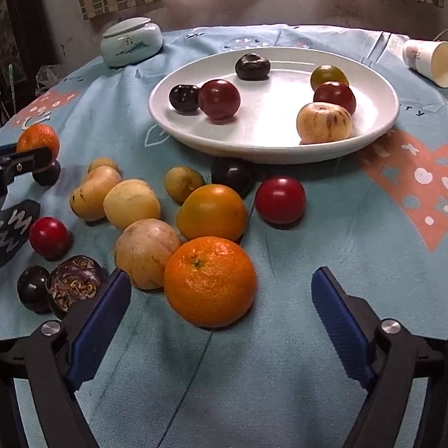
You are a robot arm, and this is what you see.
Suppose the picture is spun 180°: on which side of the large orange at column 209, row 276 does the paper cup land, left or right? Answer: left
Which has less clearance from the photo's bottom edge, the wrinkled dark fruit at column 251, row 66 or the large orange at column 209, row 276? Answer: the large orange
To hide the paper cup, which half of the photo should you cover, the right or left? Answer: right
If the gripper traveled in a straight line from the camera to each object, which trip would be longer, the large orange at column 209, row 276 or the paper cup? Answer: the paper cup
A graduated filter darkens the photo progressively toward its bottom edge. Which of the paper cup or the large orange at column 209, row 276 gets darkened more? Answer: the large orange
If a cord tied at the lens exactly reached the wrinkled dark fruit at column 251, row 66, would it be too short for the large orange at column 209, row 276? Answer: no
